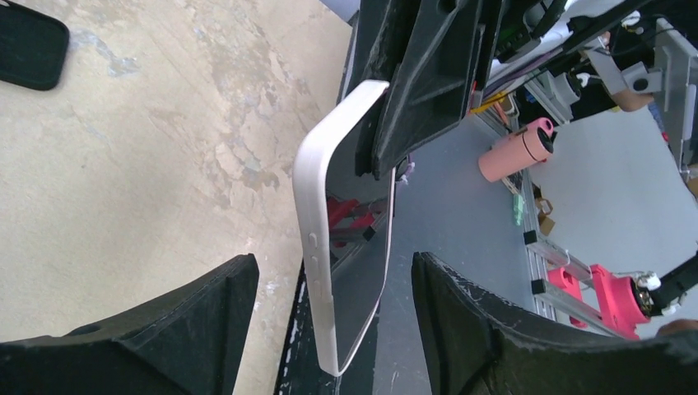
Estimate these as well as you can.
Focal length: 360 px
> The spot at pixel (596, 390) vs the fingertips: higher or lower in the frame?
lower
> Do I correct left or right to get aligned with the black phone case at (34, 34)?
left
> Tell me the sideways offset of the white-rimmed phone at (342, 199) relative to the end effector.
right by 0.4 centimetres
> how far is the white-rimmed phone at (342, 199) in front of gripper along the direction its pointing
around 0.7 centimetres
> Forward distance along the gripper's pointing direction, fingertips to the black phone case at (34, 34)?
around 23.4 centimetres
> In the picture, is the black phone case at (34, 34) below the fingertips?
no
